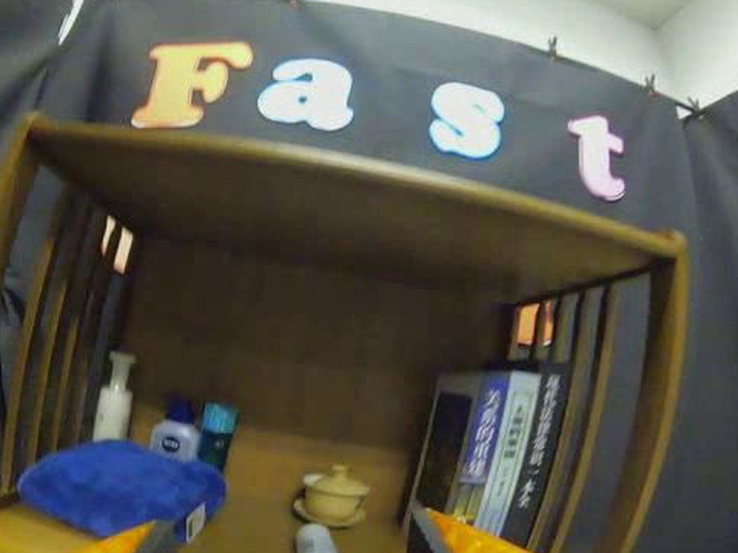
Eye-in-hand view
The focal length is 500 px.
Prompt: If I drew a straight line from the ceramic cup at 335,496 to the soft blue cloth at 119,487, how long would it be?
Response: about 270 mm

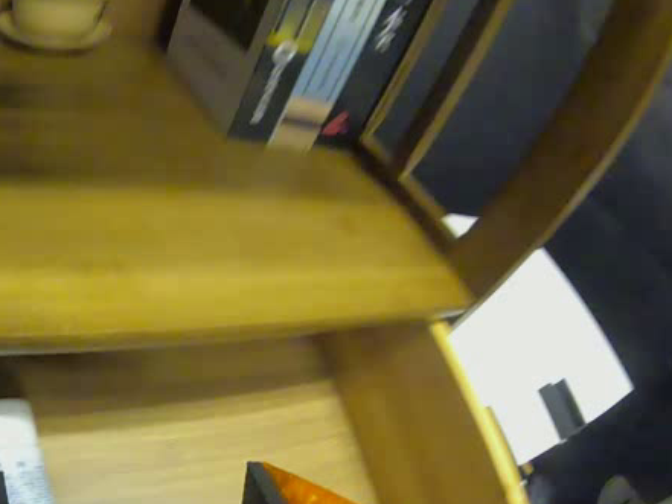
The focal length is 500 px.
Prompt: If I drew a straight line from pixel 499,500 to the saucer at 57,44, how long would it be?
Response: about 438 mm

